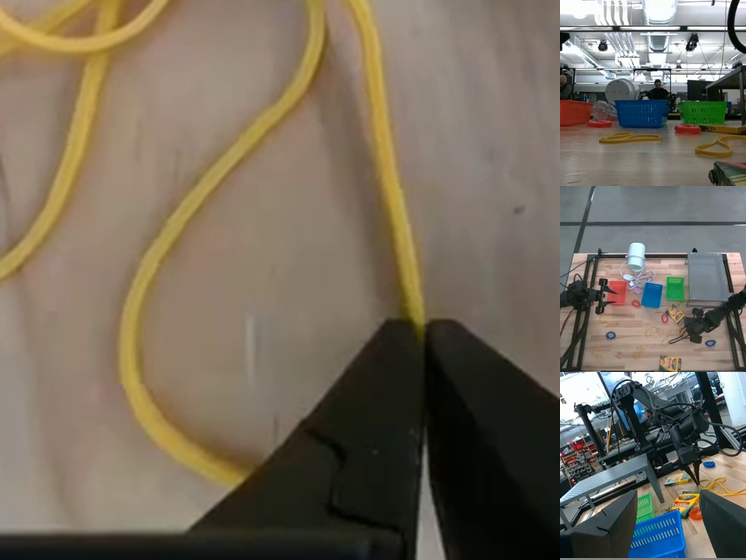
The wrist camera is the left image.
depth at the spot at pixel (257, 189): 10.8 cm.
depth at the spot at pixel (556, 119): 10.3 cm.
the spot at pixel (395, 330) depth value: 10.2 cm.
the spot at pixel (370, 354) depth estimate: 9.4 cm.
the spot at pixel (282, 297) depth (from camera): 11.0 cm.
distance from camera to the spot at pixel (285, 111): 10.6 cm.
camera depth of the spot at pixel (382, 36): 10.4 cm.
